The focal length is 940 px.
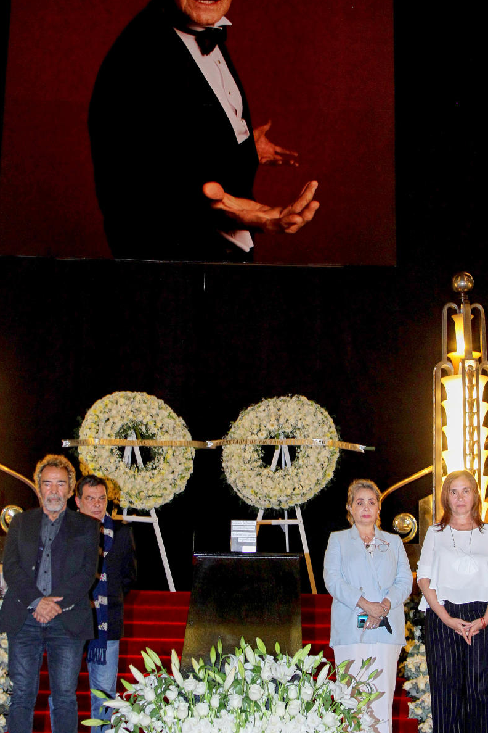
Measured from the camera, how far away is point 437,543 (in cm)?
403

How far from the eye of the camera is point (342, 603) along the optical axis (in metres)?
4.15

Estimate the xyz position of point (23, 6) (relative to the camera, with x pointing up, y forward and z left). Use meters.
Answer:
(3.47, 8.99, 2.13)

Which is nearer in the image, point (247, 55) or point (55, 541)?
point (55, 541)

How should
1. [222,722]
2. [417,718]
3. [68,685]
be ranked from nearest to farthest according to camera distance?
[222,722], [68,685], [417,718]

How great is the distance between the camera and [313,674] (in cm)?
393

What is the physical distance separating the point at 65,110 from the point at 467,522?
251 inches

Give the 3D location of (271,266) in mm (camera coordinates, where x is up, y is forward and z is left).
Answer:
(935, 8810, -258)

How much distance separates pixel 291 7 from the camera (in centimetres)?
909

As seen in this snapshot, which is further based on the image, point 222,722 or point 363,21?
point 363,21

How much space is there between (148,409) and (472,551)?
171 inches

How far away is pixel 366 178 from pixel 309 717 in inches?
254

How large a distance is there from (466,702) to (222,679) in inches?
46.6

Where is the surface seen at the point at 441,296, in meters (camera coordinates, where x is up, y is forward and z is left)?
(0.65, 8.69, -1.83)

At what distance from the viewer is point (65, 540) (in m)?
4.20

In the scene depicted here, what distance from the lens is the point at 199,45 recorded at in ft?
29.7

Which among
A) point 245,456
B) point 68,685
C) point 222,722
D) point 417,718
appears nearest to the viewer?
point 222,722

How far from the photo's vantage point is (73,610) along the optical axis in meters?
4.11

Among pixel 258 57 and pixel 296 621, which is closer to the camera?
pixel 296 621

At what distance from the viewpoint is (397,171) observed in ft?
29.7

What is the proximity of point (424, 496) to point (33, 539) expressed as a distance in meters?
4.96

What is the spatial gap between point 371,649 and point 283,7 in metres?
6.87

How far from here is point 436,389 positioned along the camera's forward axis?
663cm
